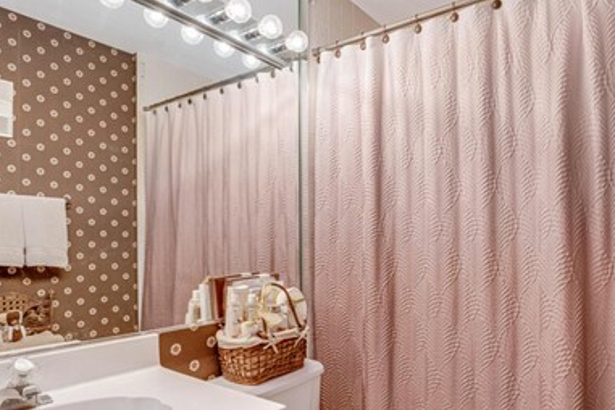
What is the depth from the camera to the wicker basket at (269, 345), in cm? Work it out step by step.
Edge pixels: (265, 284), (264, 383)
Actual size across the view ≈ 32.6 cm
Size in the image = √((265 - 264)² + (383 - 284)²) = 99 px
Focal length ≈ 430 px
Depth = focal length · actual size / size in the image = 430 · 32.6 / 99 = 141.6 cm
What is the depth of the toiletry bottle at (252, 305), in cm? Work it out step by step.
Edge pixels: (253, 288), (252, 320)
Actual size across the view ≈ 11.1 cm
Size in the image = √((253 - 252)² + (320 - 288)²) = 32 px
Depth = focal length · actual size / size in the image = 430 · 11.1 / 32 = 149.2 cm
